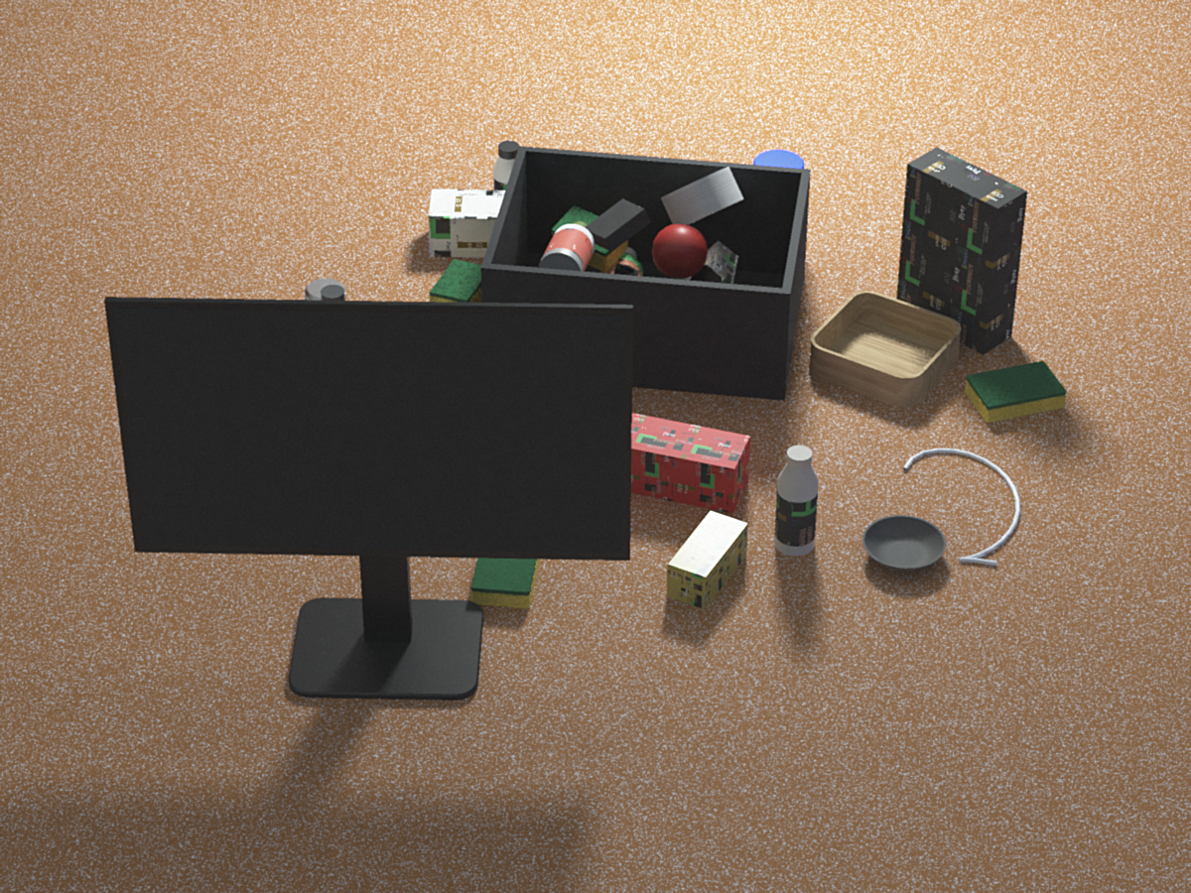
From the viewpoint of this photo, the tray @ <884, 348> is three hundred ninety-two centimetres away.
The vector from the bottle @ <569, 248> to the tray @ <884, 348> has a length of forty-five centimetres.
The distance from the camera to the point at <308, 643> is three hundred forty-four centimetres.
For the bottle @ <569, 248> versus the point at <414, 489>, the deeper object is the bottle @ <569, 248>.
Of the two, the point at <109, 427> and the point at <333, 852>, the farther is the point at <109, 427>.
